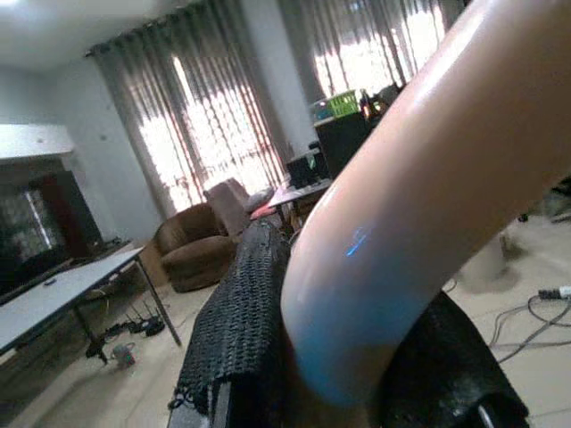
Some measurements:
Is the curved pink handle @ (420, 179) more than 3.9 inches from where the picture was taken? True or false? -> False.
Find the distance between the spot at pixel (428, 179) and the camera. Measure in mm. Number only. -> 63
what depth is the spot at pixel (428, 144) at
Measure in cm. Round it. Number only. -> 6
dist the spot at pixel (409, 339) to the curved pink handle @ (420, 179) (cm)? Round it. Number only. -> 3
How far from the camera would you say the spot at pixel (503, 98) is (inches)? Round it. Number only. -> 2
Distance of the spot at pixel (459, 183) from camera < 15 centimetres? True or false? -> True.
